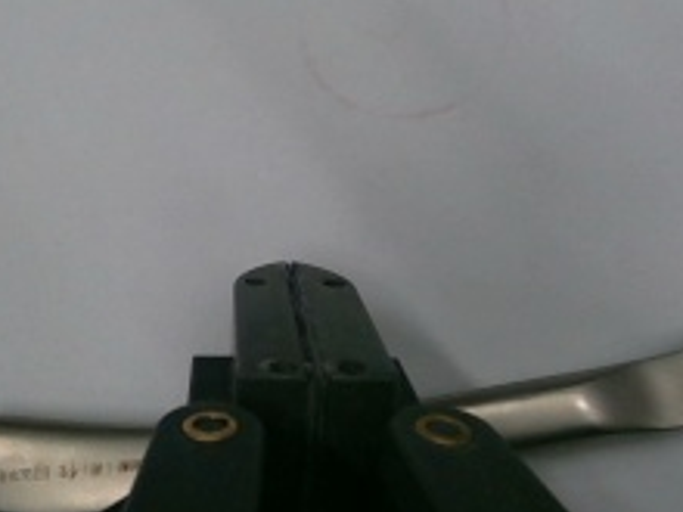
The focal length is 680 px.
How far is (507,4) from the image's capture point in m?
0.136

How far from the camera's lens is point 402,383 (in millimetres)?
80

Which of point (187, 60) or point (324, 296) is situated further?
point (187, 60)

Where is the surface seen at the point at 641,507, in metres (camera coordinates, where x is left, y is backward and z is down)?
(-0.045, -0.111, 0.038)

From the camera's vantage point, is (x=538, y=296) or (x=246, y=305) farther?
(x=538, y=296)

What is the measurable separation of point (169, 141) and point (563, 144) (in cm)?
7.1

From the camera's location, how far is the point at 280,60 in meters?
0.132

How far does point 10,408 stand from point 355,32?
0.096 meters

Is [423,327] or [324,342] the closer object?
[324,342]

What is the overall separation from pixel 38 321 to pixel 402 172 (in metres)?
0.072

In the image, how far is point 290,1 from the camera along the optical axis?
0.136 m

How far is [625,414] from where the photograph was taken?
11.3 centimetres

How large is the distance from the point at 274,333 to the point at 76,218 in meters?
0.062

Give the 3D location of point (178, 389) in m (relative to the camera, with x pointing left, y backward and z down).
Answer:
(0.028, -0.113, 0.023)

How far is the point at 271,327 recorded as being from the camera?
0.271ft

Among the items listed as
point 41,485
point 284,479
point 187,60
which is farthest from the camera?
point 187,60

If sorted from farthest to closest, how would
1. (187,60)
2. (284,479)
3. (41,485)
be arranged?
(187,60) > (41,485) > (284,479)

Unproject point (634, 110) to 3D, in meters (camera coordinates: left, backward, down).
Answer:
(-0.050, -0.130, -0.026)

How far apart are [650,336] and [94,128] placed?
10.5cm

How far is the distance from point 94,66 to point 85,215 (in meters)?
0.032

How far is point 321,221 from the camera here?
12.3 centimetres

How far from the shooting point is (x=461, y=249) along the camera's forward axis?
0.122 metres

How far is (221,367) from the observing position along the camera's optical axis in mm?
84
